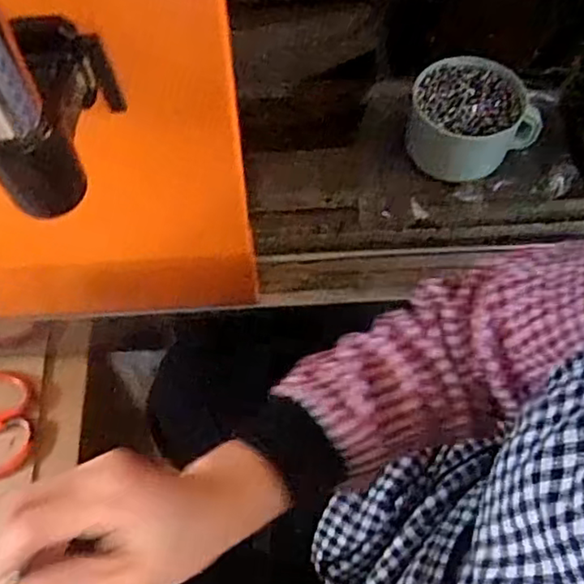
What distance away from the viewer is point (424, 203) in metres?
0.591

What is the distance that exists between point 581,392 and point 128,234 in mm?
274

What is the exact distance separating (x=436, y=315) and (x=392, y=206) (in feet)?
0.666

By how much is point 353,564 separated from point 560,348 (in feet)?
0.829

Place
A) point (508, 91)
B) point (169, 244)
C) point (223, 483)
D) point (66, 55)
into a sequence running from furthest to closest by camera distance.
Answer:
1. point (508, 91)
2. point (169, 244)
3. point (223, 483)
4. point (66, 55)

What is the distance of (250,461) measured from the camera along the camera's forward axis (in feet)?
1.217

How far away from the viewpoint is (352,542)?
0.497 meters

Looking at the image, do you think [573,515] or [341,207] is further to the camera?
[341,207]

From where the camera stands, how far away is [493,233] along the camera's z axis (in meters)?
0.585

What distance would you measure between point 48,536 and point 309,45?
1.551 ft

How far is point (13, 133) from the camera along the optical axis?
23.1cm

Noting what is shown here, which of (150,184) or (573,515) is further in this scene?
(150,184)

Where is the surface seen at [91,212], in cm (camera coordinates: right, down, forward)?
(-12.5, -4.9, 40.0)

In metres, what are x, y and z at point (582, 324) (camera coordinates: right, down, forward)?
(0.150, 0.017, 0.338)

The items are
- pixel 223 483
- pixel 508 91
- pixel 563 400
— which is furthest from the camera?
pixel 508 91

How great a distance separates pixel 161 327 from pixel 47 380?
0.149 m

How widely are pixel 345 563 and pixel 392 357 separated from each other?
20.0 centimetres

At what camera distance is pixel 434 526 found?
0.476m

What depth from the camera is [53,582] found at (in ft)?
0.960

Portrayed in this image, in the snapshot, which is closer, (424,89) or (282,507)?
(282,507)

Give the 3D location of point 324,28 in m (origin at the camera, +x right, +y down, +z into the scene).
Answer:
(0.028, -0.230, 0.581)

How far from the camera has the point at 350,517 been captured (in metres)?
0.502

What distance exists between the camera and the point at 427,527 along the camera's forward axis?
1.563ft
